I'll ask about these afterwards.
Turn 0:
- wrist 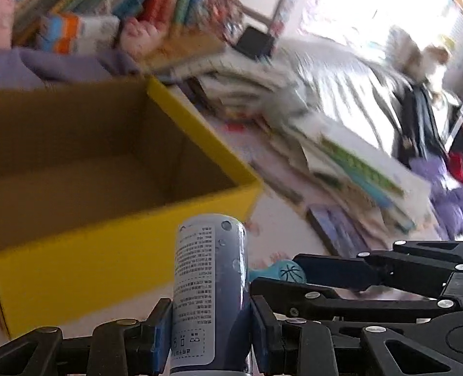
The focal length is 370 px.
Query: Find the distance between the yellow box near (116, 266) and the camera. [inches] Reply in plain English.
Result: I'd estimate 10.7 in.
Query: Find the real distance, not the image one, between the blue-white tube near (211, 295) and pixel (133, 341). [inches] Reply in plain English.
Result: roughly 1.7 in
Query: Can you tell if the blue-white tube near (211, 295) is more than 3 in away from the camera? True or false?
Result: True.
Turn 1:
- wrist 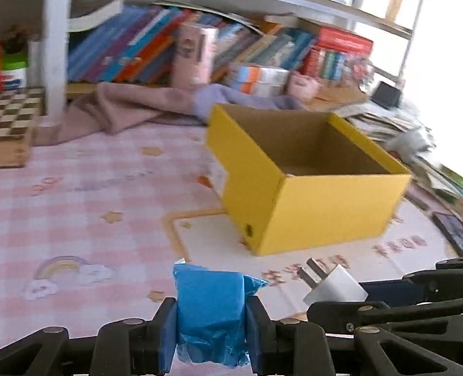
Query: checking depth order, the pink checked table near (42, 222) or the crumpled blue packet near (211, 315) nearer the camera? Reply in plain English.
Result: That's the crumpled blue packet.
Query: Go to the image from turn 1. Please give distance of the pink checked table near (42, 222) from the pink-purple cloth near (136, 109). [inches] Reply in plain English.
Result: About 13.7 in, straight-line.
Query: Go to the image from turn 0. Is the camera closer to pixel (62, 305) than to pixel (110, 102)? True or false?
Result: True.
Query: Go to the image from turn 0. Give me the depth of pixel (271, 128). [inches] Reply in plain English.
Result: 27.7 in from the camera.
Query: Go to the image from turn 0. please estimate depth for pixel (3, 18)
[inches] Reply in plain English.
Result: Maybe 18.3 in.
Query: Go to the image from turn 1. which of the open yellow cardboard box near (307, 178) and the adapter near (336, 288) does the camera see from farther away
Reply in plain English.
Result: The open yellow cardboard box is more distant.
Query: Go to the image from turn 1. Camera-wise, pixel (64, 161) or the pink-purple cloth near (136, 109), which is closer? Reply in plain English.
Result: The nearer one is pixel (64, 161).
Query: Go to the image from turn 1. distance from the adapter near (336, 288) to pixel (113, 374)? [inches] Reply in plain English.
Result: Just about 6.4 in.
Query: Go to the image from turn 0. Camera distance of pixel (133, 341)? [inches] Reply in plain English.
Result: 3.7 in, roughly.
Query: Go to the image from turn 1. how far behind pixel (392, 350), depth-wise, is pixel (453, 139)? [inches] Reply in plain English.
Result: Depth difference is 50.5 in.
